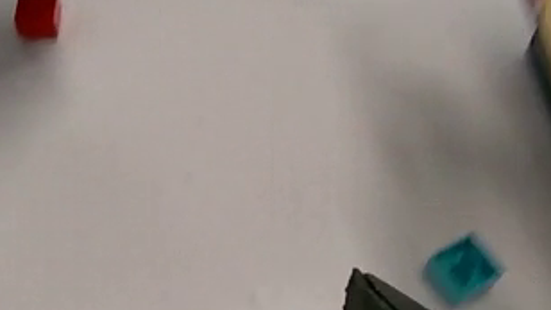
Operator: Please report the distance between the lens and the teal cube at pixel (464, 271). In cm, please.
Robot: The camera is 43.4 cm from the teal cube at pixel (464, 271).
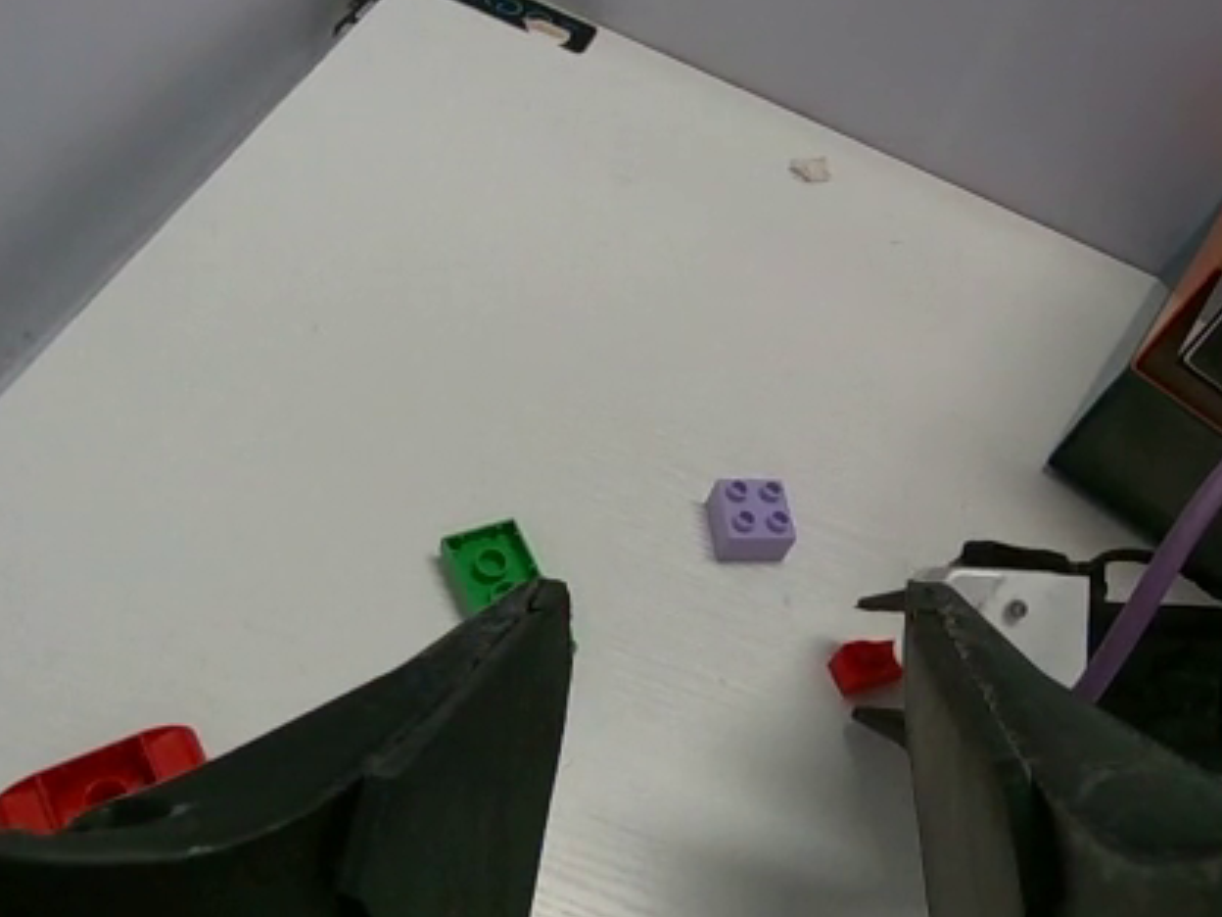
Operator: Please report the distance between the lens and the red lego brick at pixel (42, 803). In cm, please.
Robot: The camera is 35.0 cm from the red lego brick at pixel (42, 803).
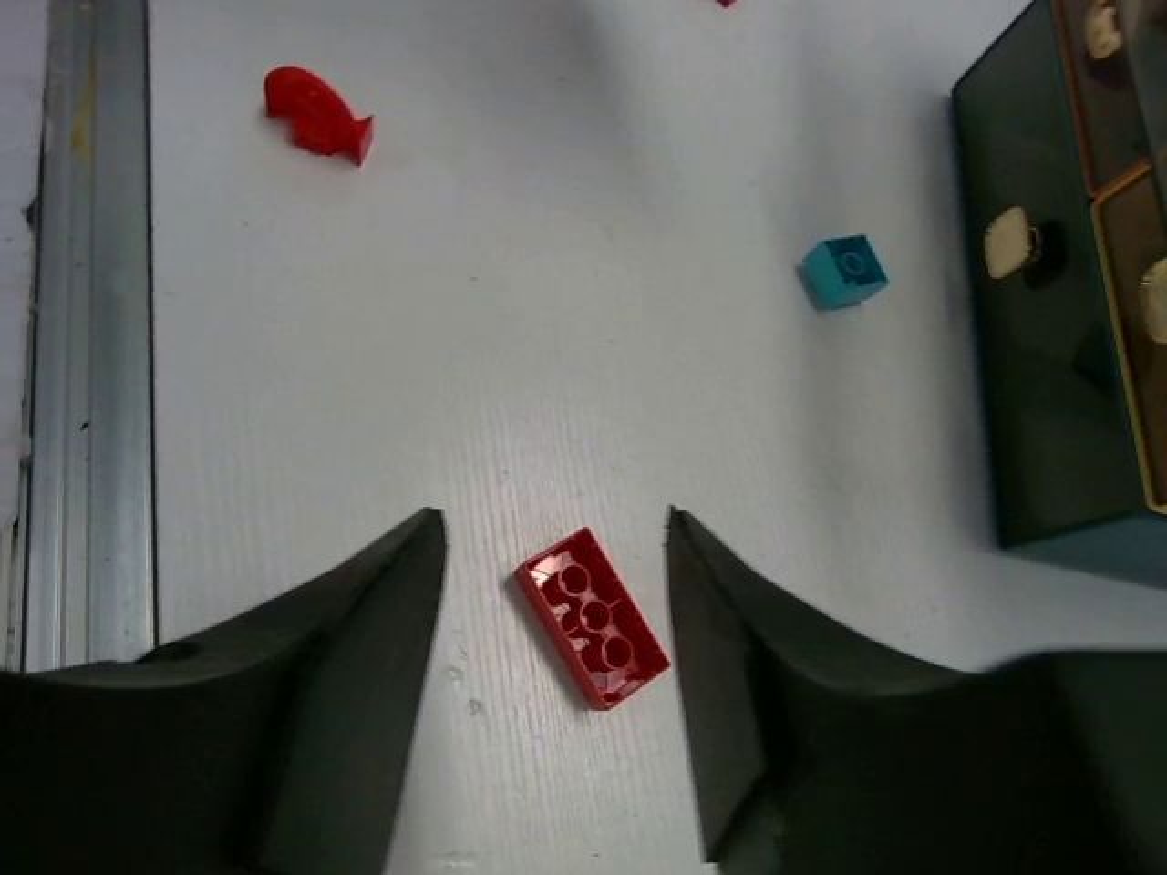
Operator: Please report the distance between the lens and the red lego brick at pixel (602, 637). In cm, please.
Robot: The camera is 28.0 cm from the red lego brick at pixel (602, 637).
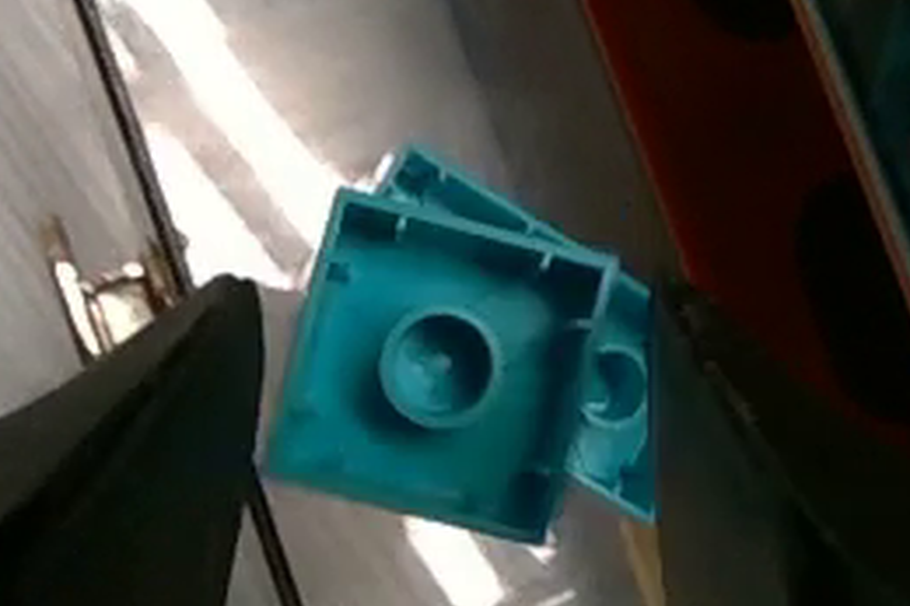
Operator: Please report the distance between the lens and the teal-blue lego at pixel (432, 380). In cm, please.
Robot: The camera is 19.3 cm from the teal-blue lego at pixel (432, 380).
